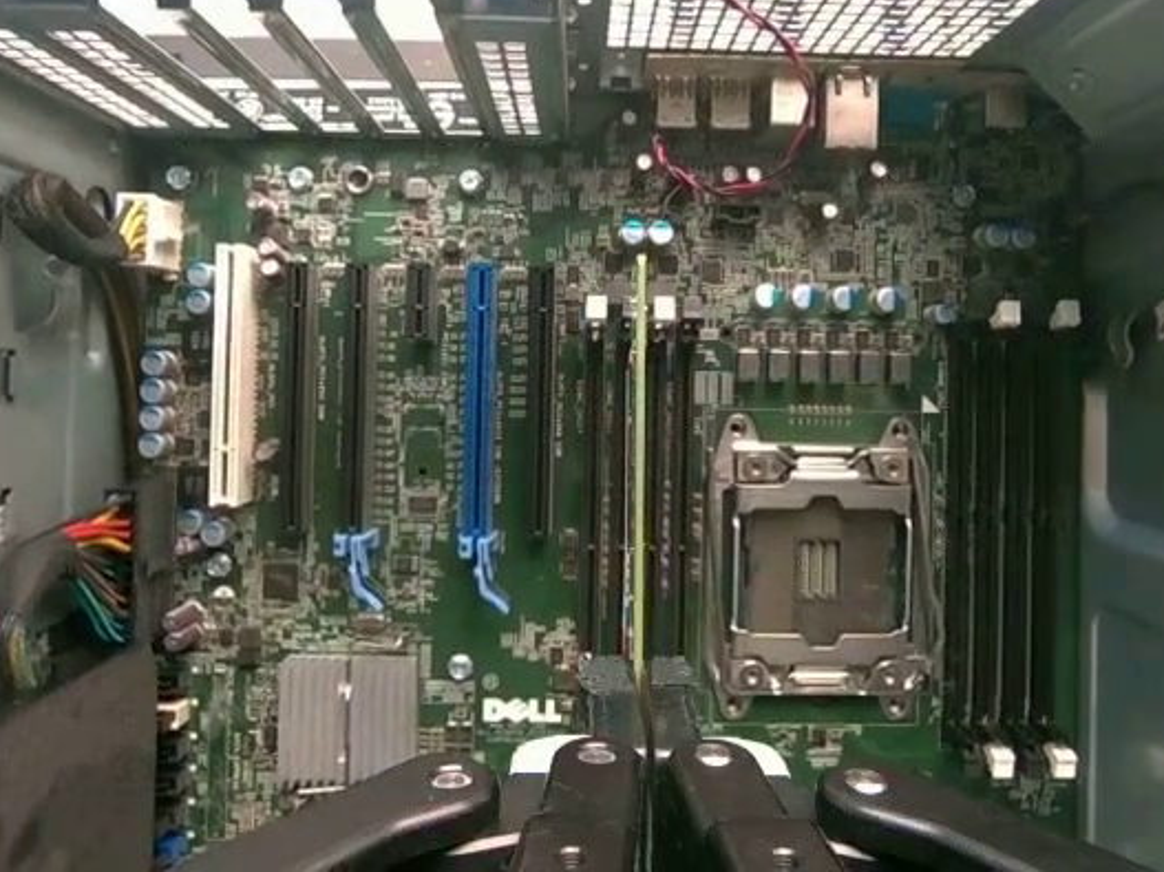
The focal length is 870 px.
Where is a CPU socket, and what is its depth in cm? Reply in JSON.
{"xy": [809, 535], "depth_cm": 29.6}
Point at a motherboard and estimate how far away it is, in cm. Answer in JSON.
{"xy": [564, 409], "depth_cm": 29.9}
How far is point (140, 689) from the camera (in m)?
0.261
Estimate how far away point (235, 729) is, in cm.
29.4
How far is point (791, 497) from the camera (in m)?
0.291
